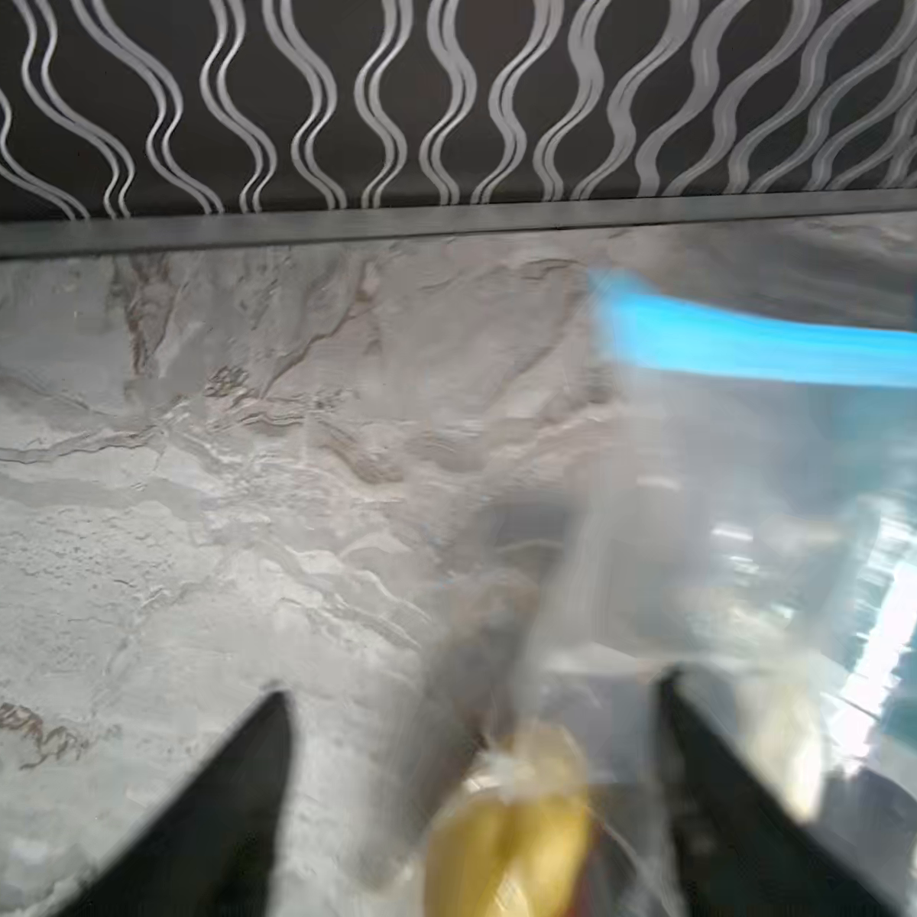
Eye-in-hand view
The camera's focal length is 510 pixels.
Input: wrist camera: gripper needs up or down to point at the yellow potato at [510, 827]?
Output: down
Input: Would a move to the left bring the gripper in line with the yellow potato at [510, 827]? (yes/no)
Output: No
